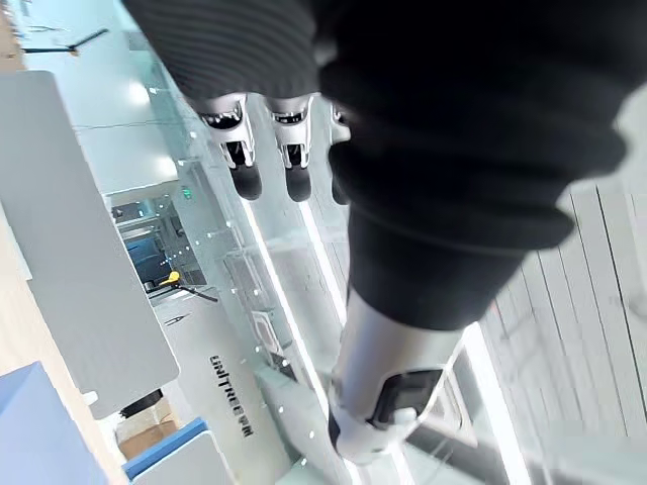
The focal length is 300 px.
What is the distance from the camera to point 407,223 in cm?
4.7

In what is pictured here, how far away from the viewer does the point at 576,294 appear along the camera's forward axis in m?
1.882

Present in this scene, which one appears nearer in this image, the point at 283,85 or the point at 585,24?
the point at 585,24

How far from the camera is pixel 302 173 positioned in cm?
16.5

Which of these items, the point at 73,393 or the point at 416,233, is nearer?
the point at 416,233

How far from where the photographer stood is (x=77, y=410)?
17.48 inches

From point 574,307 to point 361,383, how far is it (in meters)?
2.401

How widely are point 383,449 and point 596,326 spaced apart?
7.880 feet

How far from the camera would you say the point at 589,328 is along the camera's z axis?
1886 millimetres

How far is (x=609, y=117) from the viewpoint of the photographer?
1.69 inches

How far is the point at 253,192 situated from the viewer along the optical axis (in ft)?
0.664

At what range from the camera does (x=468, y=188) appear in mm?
44

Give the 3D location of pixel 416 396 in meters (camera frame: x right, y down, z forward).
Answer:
(0.017, 0.030, 0.063)

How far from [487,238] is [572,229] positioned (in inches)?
0.68

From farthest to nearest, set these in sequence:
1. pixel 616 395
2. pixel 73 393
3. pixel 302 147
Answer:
pixel 616 395 > pixel 73 393 > pixel 302 147

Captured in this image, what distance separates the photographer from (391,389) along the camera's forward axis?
61 millimetres

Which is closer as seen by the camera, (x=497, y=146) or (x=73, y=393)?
(x=497, y=146)

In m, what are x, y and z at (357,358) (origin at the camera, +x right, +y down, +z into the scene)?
(0.005, 0.022, 0.063)

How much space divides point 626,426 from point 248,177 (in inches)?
108.74

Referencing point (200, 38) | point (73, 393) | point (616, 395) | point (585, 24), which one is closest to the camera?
point (585, 24)

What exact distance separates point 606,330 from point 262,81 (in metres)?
2.449

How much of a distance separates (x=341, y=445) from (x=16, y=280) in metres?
0.575

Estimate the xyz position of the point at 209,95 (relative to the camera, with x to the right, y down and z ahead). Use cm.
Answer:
(-2.8, -3.6, 7.0)
